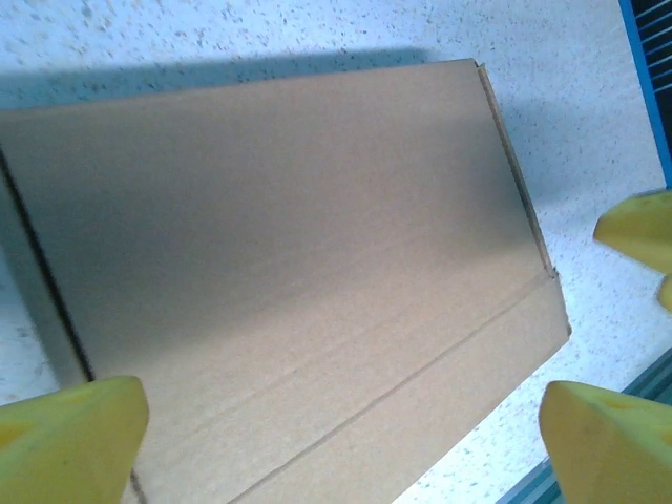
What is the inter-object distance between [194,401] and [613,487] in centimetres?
13.1

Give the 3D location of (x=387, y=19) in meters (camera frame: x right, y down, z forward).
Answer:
(0.040, -0.177, 0.309)

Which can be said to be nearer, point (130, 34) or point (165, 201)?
point (165, 201)

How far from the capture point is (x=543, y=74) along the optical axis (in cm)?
41.6

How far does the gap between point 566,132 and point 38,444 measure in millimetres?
486

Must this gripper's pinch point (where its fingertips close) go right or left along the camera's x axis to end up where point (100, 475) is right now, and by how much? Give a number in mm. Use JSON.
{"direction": "left", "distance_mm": 47}

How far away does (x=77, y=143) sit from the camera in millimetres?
144

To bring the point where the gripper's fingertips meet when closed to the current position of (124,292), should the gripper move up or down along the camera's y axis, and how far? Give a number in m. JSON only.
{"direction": "up", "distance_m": 0.020}

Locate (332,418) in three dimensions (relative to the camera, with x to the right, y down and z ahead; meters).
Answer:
(-0.002, 0.074, 0.181)

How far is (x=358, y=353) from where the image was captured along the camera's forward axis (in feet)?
0.63

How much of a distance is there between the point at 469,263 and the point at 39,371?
8.68 inches

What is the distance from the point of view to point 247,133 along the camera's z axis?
179 millimetres

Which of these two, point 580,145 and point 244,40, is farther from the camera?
point 580,145

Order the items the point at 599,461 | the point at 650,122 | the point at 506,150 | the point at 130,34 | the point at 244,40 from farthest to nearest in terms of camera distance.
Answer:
the point at 650,122
the point at 506,150
the point at 244,40
the point at 130,34
the point at 599,461

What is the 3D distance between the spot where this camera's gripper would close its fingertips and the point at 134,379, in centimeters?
4.6

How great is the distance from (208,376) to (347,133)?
131mm

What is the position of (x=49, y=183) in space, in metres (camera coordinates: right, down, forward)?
(-0.098, -0.023, 0.138)

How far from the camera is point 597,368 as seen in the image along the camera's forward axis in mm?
391

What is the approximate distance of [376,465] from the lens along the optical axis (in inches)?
7.49

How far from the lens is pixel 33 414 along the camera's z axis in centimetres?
7.2

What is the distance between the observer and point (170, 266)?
0.509ft

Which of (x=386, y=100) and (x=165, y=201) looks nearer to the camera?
(x=165, y=201)

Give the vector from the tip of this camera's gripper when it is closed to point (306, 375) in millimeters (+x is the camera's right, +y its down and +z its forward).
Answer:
(-14, 20, 84)

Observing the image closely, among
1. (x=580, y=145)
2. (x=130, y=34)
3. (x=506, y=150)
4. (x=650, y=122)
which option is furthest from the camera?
(x=650, y=122)

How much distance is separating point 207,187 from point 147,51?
10.2 centimetres

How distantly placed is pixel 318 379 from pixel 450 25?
0.32 metres

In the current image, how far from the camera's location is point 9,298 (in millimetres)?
169
